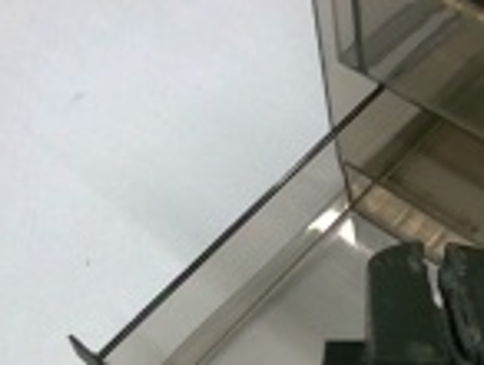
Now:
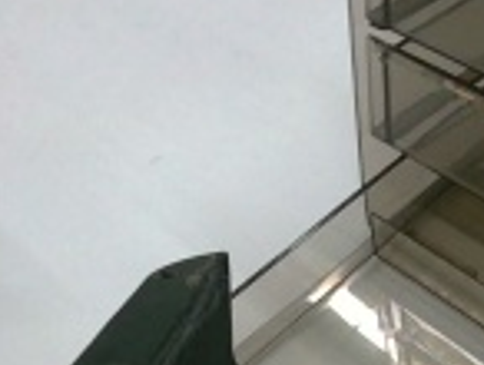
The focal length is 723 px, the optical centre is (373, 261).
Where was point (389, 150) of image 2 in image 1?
[362, 81]
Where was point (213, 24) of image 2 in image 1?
out of view
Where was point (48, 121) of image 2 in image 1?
out of view
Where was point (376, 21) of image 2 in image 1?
out of view
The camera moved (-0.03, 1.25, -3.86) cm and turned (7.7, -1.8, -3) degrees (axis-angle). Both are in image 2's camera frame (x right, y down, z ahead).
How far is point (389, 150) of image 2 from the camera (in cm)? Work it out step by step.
Same point in image 1: (362, 81)
Lens distortion: small
Corrected for the turn = (362, 81) rotated by (-7.7, 1.8, 3) degrees = (391, 182)
Parallax in y = 182 - 150 = 32 px
Pixels from centre = 182 - 261 = -79 px
Depth = (focal length * move down - pixels from centre * move ahead) / parallax = (723 * 1.25 - (-79) * (-3.86)) / 32 = (903.75 - 304.94) / 32 = 598.81 / 32 = 18.7 cm
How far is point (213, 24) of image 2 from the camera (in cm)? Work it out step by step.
Same point in image 1: out of view, so can't triangulate
Depth by eye ~ 30.6 cm
